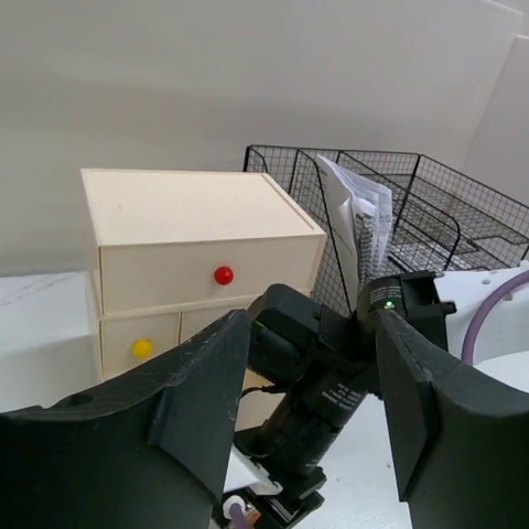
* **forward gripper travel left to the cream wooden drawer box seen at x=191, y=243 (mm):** 191
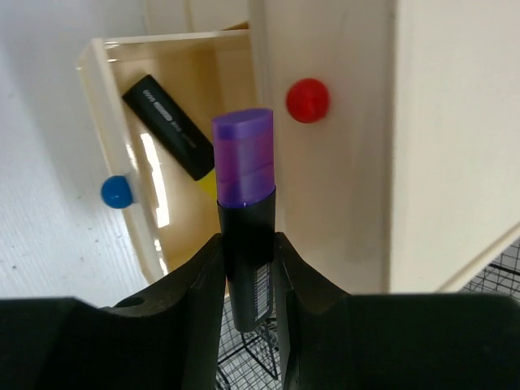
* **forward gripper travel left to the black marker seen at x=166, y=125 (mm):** 90
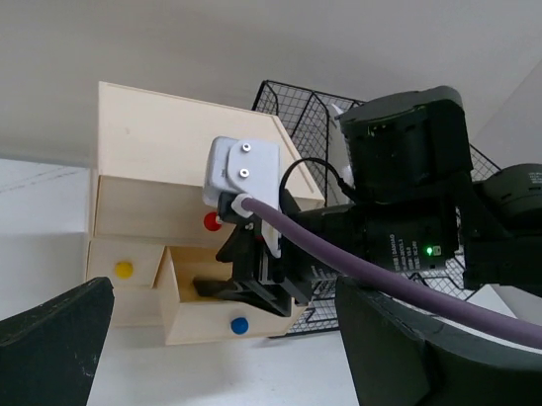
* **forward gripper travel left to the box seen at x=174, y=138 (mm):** 252
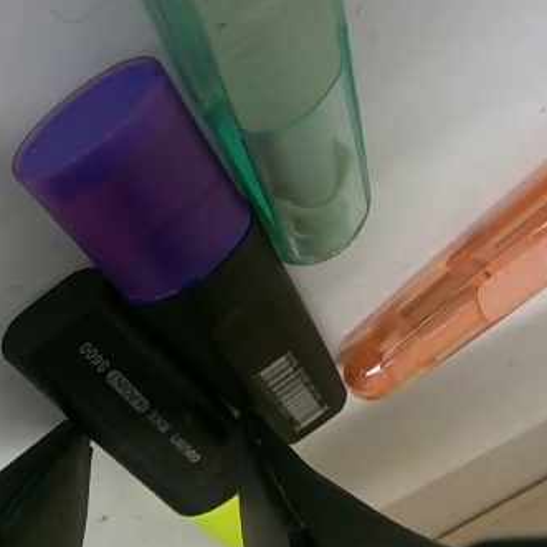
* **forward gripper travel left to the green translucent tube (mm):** 15
